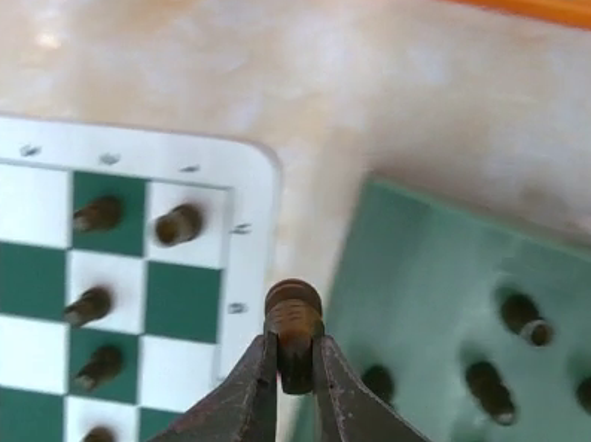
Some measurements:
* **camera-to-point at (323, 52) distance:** 25.5 centimetres
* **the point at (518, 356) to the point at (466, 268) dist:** 4.9 centimetres
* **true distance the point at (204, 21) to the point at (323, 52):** 5.3 centimetres
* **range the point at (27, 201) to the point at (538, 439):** 26.5 centimetres
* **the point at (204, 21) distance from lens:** 25.7 centimetres
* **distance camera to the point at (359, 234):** 26.2 centimetres
